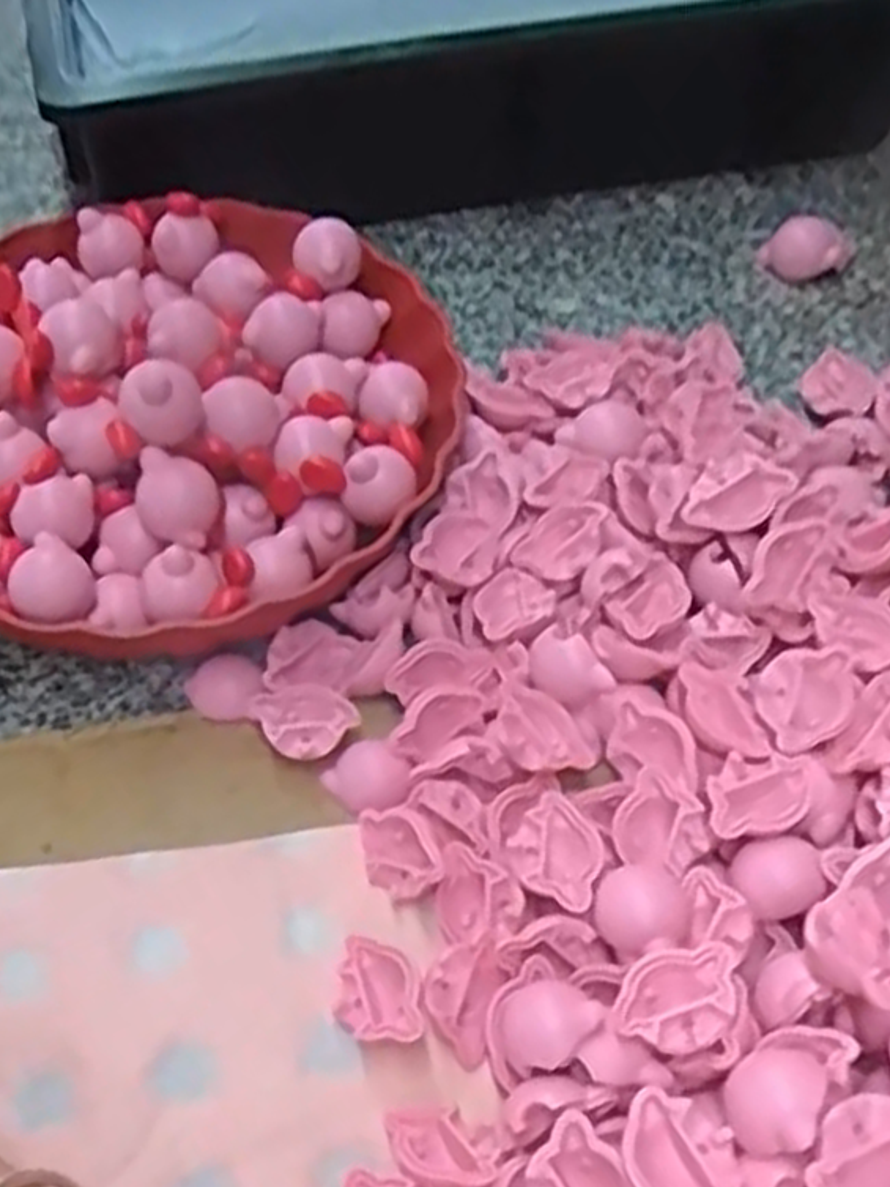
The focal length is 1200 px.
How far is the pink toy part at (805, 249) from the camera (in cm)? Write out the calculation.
Edges: (759, 249), (854, 249)
Real size ≈ 4.5 cm
Size in the image = 854 - 759 = 95 px
Depth = focal length * real size / size in the image = 1200 * 4.5 / 95 = 56.8 cm
